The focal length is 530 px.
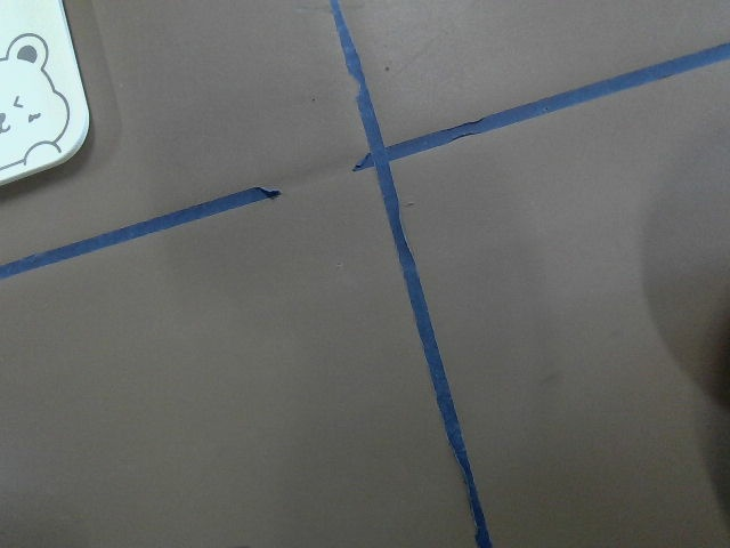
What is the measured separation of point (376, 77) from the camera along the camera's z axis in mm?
363

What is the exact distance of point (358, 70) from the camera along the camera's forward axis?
365mm

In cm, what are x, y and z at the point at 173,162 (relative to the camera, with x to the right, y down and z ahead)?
(-13.8, -7.8, 37.8)

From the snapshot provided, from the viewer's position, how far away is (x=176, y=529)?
0.362 meters

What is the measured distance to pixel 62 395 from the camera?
378 millimetres

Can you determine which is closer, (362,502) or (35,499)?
(362,502)

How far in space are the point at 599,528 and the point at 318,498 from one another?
7.04 inches

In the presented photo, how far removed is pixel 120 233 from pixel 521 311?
0.285 metres

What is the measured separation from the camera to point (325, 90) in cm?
36.7

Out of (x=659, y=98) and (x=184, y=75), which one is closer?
(x=659, y=98)

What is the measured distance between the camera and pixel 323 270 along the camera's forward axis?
1.181 ft

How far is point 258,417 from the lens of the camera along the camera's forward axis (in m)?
0.360

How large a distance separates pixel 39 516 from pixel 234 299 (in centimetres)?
21.0

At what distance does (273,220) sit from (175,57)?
142 mm

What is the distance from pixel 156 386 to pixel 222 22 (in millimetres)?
264

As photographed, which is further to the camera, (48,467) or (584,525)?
(48,467)

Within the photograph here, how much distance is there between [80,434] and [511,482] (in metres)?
0.299

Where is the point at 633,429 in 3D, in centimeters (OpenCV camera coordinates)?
(16.7, 9.8, 32.9)

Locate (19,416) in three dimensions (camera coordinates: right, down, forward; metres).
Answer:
(-0.251, 0.104, 0.381)

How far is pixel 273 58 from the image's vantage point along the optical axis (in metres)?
0.373

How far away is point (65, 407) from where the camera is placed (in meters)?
0.377
